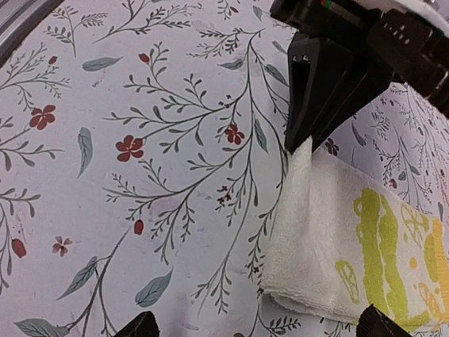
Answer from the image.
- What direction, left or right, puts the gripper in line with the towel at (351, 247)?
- right
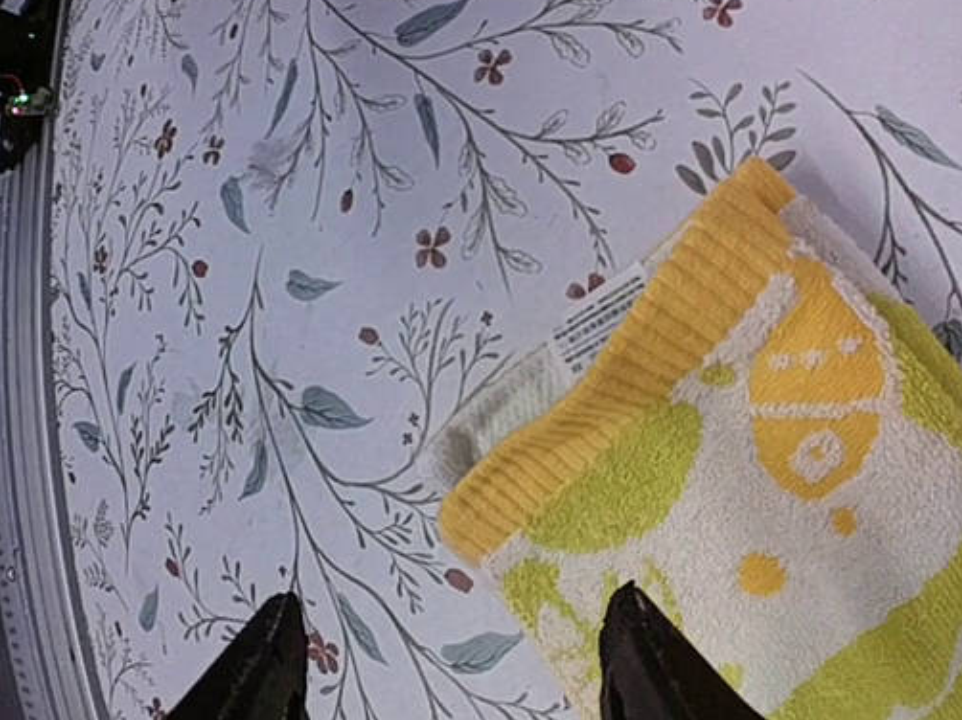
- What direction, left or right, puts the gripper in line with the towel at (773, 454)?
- right
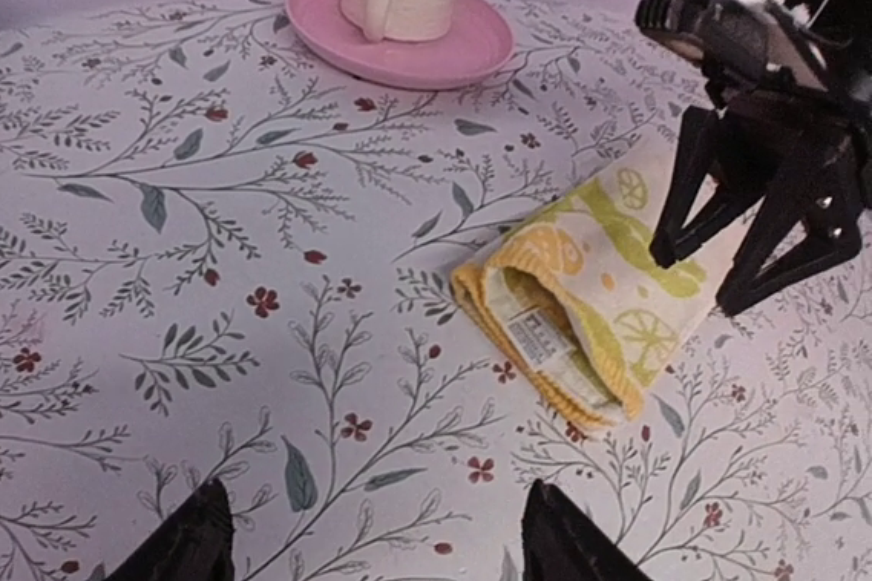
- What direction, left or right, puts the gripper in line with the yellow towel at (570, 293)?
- right
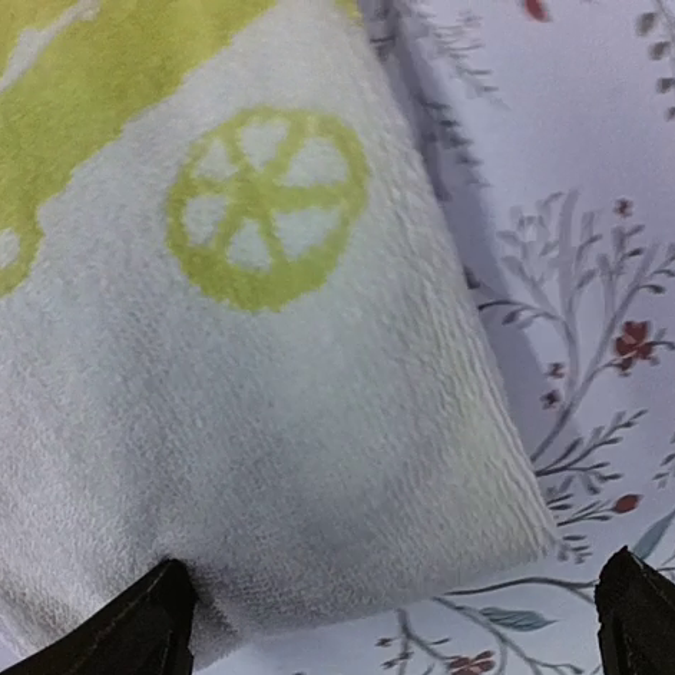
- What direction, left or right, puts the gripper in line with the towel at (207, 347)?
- left
